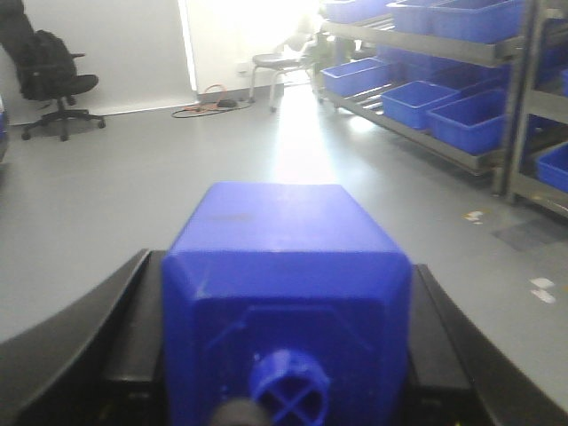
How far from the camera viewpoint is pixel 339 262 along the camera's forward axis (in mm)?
79

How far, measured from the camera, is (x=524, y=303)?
1542mm

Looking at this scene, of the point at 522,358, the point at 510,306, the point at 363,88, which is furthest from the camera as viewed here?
the point at 363,88

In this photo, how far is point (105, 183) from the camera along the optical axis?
8.779 ft

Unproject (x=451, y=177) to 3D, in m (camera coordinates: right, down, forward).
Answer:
(1.002, -0.083, 2.480)

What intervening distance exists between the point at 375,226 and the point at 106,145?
3.508 metres

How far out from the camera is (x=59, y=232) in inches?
84.98

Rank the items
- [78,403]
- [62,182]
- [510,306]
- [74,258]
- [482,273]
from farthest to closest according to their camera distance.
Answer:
[62,182]
[74,258]
[482,273]
[510,306]
[78,403]

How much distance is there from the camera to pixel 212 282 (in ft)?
0.242

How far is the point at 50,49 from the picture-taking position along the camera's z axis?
3365mm

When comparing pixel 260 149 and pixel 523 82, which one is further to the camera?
pixel 260 149

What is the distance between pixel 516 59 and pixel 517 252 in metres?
0.857

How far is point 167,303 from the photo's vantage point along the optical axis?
7.8 centimetres

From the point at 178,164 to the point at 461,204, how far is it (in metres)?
1.749

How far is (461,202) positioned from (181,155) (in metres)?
1.824

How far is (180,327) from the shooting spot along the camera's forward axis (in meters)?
0.074

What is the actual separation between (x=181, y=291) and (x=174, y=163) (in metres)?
2.923

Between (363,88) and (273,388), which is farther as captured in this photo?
(363,88)

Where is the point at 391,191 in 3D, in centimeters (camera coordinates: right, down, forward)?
(64.1, -0.7, 238.0)

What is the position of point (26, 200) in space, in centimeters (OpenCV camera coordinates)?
(-142.0, 4.4, 251.2)

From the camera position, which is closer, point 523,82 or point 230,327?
point 230,327

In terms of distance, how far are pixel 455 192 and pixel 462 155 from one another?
0.201 metres

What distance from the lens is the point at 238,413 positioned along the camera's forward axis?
69 mm
